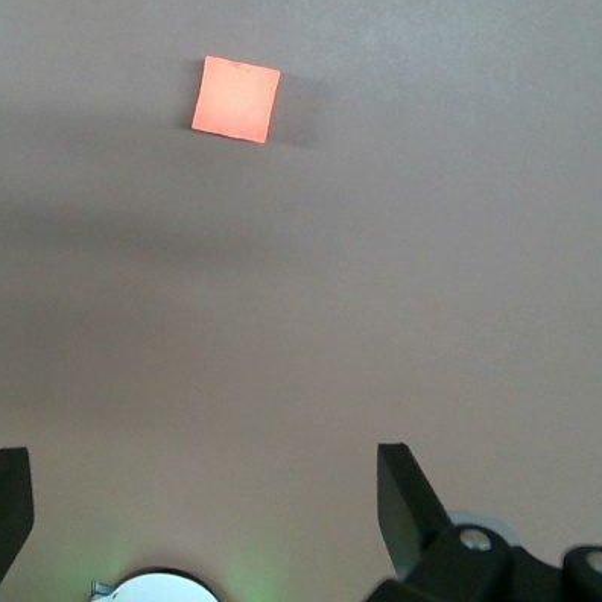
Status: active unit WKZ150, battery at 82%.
(1) How far must you still advance to be level with the orange block at (236, 99)?
Solution: 0.342 m forward.
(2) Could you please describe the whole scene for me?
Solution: A small, orange square item rests on a plain, greyish-beige surface with soft shadows around it. Black gripper parts reach in at the lower left and lower right, and part of a round, white object with a dark edge shows at the bottom. There is a faint green glow on the surface near the white object.
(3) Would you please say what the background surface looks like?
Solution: Plain, smooth and greyish-beige
(4) distance left right from fingers to the orange block at (236, 99)?
Solution: Maybe 0.008 m to the right.
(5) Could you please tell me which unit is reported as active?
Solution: WKZ150
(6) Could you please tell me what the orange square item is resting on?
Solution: A plain greyish surface
